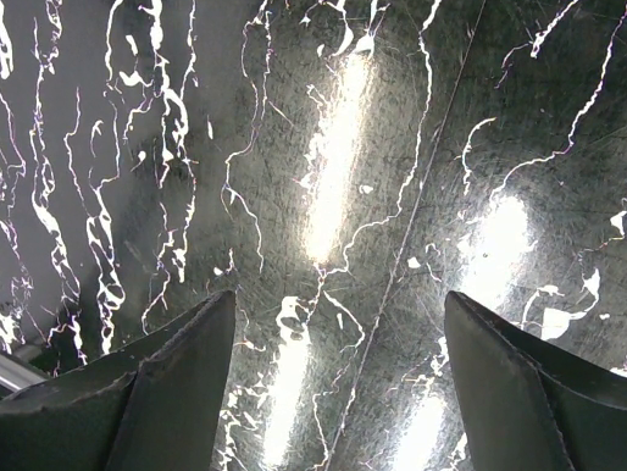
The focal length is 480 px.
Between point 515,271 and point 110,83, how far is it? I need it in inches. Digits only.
10.5
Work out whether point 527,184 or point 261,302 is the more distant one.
point 261,302
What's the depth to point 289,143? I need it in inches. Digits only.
10.6
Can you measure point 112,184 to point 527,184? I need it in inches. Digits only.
10.6
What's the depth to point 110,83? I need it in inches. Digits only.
12.1
